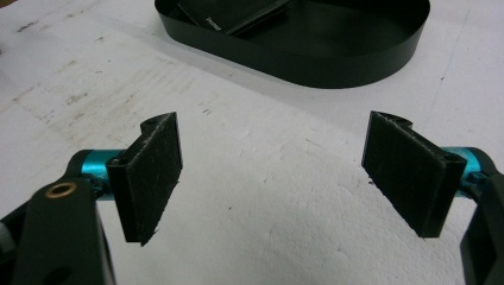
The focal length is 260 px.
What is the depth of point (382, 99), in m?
0.196
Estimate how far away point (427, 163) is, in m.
0.076
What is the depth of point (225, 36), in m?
0.232
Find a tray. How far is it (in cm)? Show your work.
Pixel: (336, 44)
Endpoints: (183, 43), (416, 43)
Span in pixels = 416 − 183 = 233 px
Physical span ≈ 22.2 cm
Depth = focal length × physical span / span in pixels = 260 × 22.2 / 233 = 24.8 cm
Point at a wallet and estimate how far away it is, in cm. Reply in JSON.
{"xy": [226, 16], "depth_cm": 28.2}
